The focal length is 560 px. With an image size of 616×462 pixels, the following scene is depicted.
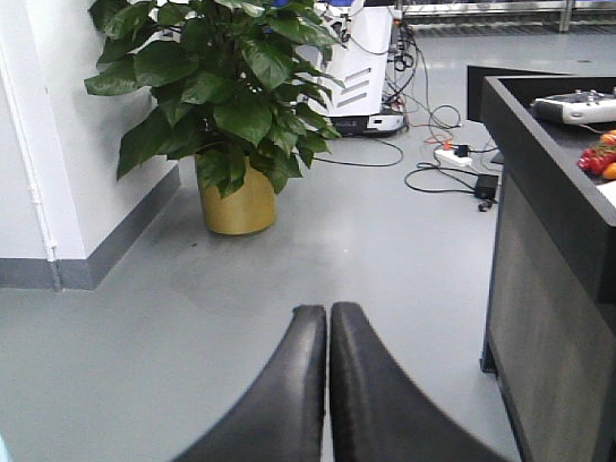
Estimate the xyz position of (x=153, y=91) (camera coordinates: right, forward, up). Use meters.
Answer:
(-0.499, 1.811, 0.454)

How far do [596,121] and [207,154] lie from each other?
4.188 ft

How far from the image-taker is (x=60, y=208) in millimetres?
1809

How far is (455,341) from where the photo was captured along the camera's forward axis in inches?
62.73

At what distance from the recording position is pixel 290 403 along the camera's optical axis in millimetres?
80

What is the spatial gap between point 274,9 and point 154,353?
1.13 m

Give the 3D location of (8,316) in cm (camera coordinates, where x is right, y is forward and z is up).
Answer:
(-94.1, 181.7, -26.8)

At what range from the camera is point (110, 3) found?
1785 mm

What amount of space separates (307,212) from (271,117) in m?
0.69

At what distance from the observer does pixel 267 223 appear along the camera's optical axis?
226.3cm

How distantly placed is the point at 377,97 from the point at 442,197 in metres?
0.94

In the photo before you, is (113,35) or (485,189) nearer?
(113,35)

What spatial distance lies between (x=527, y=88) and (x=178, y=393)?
111.4cm

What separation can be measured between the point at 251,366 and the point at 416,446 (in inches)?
59.70

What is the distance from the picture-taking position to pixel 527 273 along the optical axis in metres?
1.08

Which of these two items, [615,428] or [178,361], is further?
[178,361]

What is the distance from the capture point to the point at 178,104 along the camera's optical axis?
1.77 m

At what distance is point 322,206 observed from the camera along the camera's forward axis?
2.46m

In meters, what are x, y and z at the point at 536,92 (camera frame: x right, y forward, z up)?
(0.497, 1.197, 0.303)

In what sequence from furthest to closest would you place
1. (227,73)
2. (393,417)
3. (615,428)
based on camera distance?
1. (227,73)
2. (615,428)
3. (393,417)

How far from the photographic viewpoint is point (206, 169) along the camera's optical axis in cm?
194.5

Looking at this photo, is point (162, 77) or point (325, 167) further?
point (325, 167)

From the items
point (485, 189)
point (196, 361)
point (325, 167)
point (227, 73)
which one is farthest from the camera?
point (325, 167)
